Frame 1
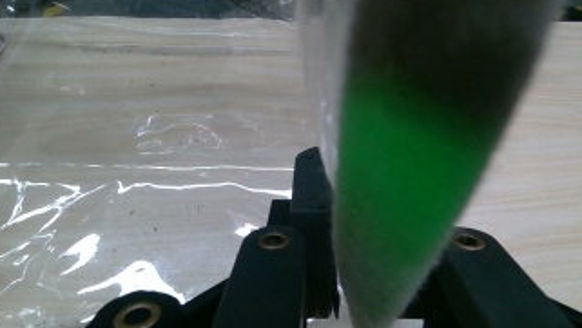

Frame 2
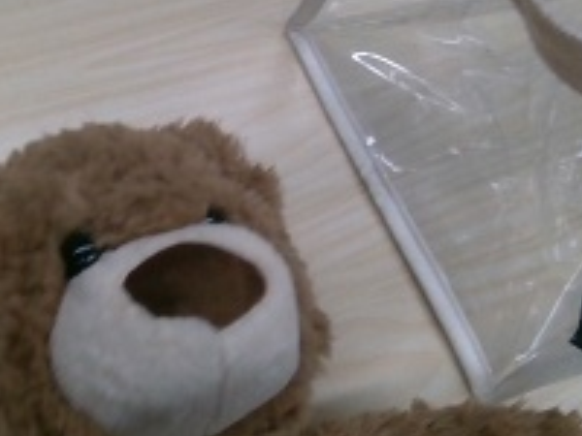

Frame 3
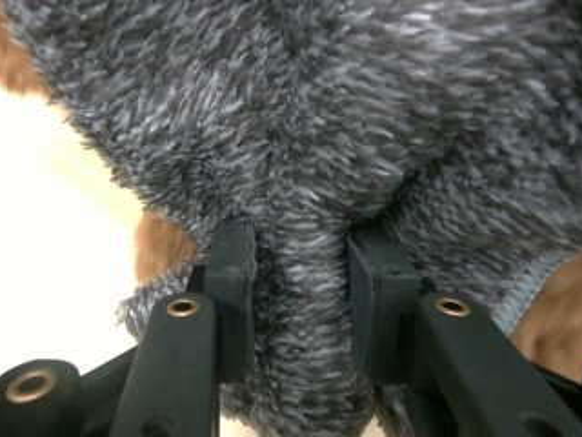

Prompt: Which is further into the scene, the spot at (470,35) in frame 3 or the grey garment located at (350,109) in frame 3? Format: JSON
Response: {"value": "grey garment located at (350,109) in frame 3"}

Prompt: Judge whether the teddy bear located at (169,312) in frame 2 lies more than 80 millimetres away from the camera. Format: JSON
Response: {"value": true}

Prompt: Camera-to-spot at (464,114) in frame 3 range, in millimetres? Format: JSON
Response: {"value_mm": 69}

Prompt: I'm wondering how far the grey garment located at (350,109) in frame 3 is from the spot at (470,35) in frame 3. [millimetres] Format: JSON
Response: {"value_mm": 28}

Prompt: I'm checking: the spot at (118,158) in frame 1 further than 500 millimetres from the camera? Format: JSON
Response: {"value": false}

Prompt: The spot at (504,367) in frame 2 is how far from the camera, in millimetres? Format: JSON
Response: {"value_mm": 283}

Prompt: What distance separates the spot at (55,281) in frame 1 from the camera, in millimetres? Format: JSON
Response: {"value_mm": 174}

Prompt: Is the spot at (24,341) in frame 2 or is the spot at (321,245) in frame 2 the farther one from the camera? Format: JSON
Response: {"value": "spot at (321,245) in frame 2"}

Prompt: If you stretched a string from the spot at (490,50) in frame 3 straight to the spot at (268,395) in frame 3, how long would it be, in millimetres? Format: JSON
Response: {"value_mm": 84}

